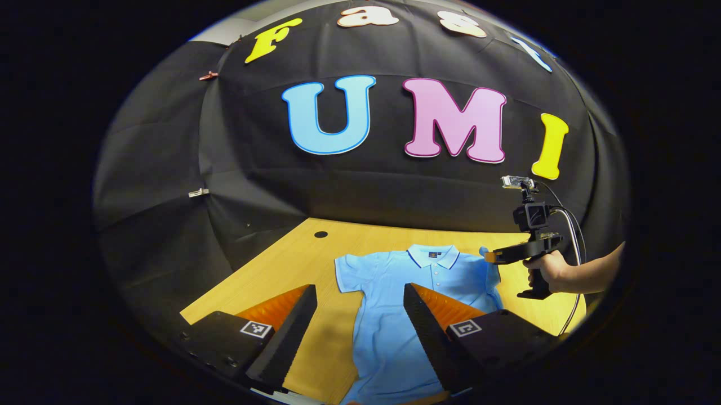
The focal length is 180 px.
<question>Estimate the distance between the camera and the wooden table located at x=315, y=264. Give it in cm. A rough figure will do.</question>
<answer>50 cm</answer>
<question>Measure the straight-line distance from the light blue polo shirt located at x=388, y=315 to the wooden table located at x=315, y=264. Give it in cm. A rough figure will do.</question>
<answer>28 cm</answer>
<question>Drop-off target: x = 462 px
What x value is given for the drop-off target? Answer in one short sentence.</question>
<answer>The drop-off target's x value is 462 px.</answer>
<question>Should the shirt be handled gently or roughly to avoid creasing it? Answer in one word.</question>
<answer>Gently</answer>
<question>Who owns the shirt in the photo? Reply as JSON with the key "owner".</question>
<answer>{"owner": "can't tell from the photo"}</answer>
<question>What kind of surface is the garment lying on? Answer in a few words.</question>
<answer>A light wooden tabletop</answer>
